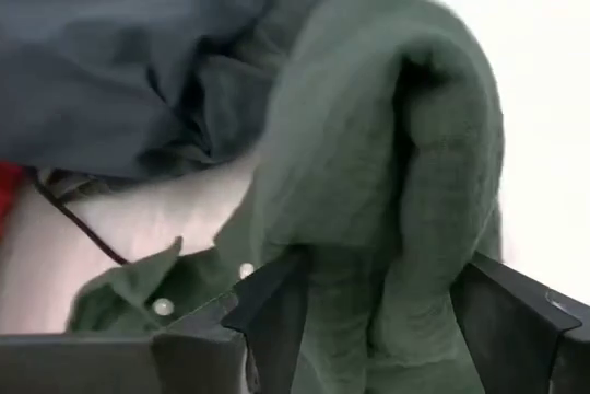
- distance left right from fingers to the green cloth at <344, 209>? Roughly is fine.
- left: 0.01 m
